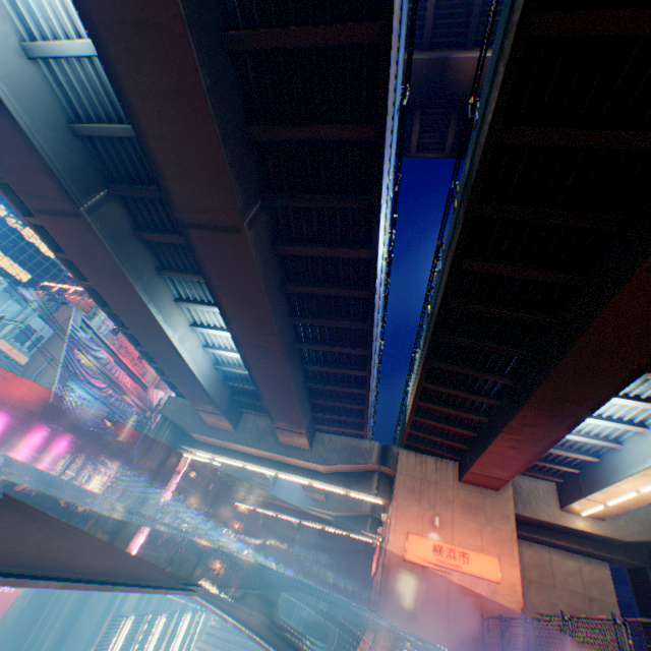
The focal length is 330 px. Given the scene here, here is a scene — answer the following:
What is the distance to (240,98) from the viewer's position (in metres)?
7.67

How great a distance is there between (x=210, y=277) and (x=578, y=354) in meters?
11.3

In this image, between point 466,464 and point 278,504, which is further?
point 278,504

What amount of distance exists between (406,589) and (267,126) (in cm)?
2038

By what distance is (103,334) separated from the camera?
38.2 m

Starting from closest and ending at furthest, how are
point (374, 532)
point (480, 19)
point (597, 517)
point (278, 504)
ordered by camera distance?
point (480, 19) → point (597, 517) → point (374, 532) → point (278, 504)

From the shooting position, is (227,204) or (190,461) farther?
(190,461)

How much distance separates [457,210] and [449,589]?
17608 millimetres

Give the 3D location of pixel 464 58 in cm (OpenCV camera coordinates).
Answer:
(703, -1352, 1648)

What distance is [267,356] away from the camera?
538 inches

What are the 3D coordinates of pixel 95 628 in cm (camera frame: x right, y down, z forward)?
(-1524, 2002, 2153)

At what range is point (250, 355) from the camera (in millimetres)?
13961

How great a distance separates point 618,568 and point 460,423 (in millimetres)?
39008

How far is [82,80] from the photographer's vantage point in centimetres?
851

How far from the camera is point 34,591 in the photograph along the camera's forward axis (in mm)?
17625

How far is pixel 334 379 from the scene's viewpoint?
56.6 ft

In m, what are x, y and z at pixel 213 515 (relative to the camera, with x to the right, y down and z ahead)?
(-11.15, 18.81, 32.28)

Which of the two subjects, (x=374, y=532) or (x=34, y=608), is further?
(x=374, y=532)

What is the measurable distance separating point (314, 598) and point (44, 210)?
12837mm

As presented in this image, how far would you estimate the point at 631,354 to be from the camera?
341 inches

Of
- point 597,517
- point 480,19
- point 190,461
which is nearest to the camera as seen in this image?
point 480,19

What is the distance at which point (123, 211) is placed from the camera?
11.3 meters

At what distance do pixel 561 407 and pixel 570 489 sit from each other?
32.4 ft
